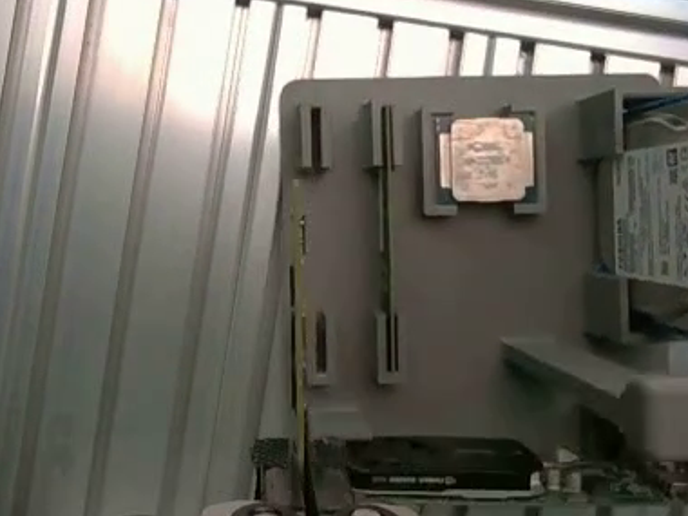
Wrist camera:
Operator: How far is the square silver processor near (484, 158) from me, looking through this camera in centimeters? Reply in plain English.
Robot: The square silver processor near (484, 158) has a depth from the camera of 38.0cm.
Operator: The spot at (659, 413) vs the ribbed metal table near (127, 219): is the first one nearer the camera? (yes/no)
Robot: yes
Operator: How far does the spot at (630, 428) lie from the point of view of this shot in centimeters? Reply in plain English.
Robot: The depth of the spot at (630, 428) is 27.6cm.
Operator: I want to know how far the spot at (105, 352) is from the camera. In centimeters, please. Reply in plain English.
Robot: The camera is separated from the spot at (105, 352) by 37.7cm.
Operator: At what distance from the camera does the spot at (527, 44) appear in centimeters? Reply in plain English.
Robot: The spot at (527, 44) has a depth from the camera of 40.6cm.
Operator: In this picture, how far from the camera is the spot at (614, 286) in centimeters? Reply in plain English.
Robot: From where the picture was taken, the spot at (614, 286) is about 37.4cm away.
